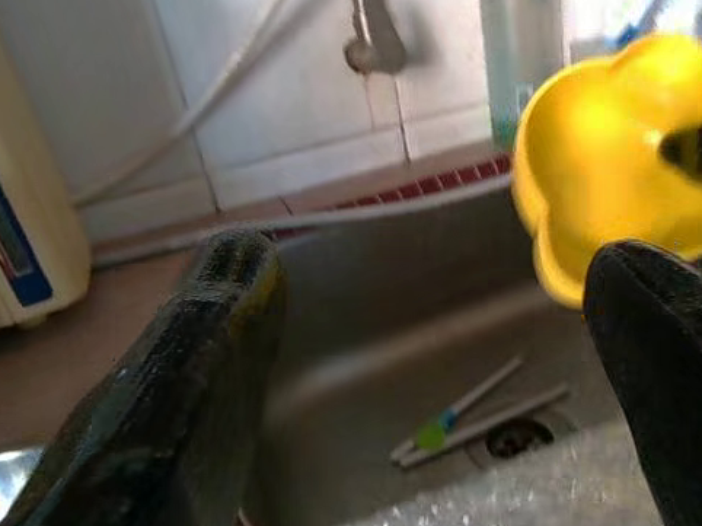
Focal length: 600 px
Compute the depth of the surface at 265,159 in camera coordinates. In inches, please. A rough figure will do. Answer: 22in
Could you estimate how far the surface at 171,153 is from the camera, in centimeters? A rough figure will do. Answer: 52cm
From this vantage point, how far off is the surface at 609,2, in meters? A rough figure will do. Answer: 0.58m
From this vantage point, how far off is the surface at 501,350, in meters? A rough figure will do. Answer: 0.54m
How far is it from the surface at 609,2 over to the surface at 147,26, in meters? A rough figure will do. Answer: 0.45m
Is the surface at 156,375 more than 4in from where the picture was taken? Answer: No
